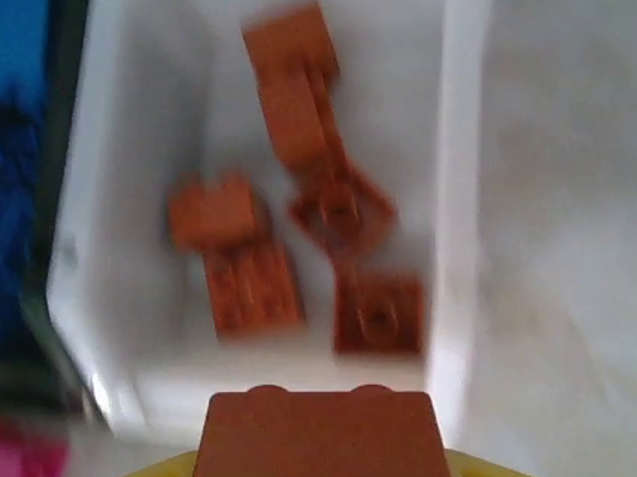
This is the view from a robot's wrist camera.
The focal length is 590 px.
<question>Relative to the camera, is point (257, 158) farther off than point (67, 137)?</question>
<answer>yep</answer>
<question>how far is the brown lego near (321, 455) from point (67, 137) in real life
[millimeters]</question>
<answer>142 millimeters</answer>
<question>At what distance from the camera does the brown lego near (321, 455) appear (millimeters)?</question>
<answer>77 millimeters</answer>
